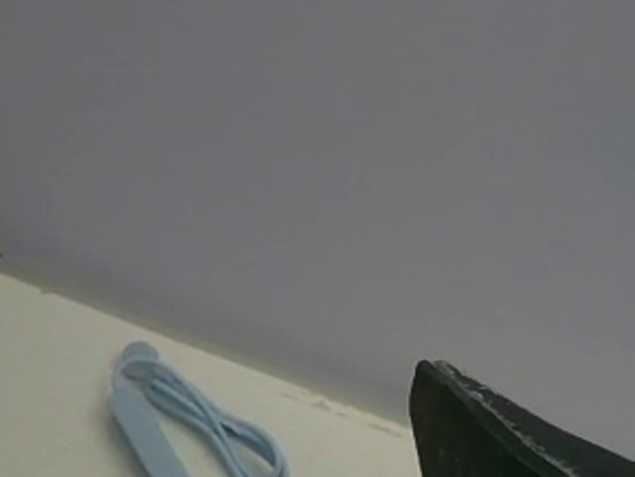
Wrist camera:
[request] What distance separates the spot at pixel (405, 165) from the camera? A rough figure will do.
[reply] 33 inches
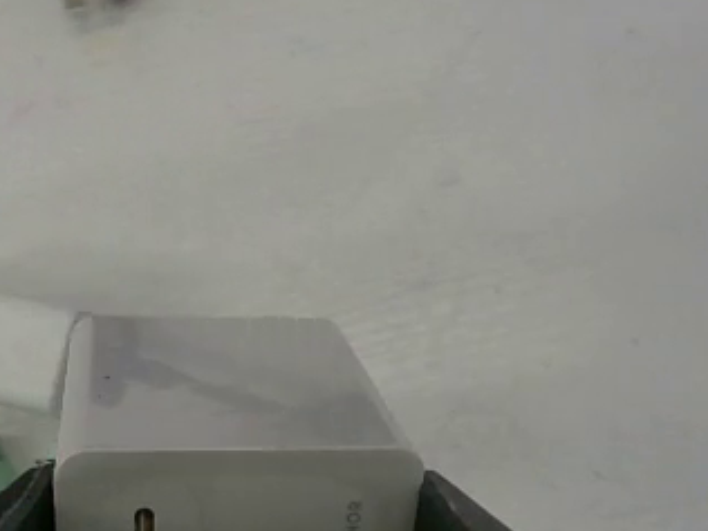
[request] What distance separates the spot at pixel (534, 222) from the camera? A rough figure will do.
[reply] 11 inches
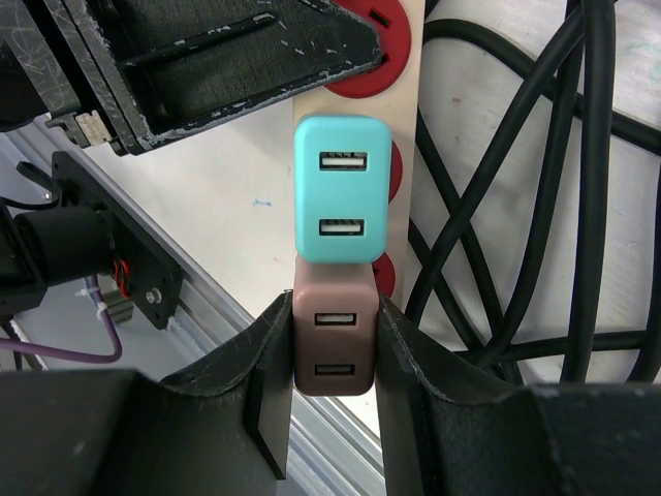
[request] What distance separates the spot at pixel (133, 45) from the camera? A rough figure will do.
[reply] 5 inches
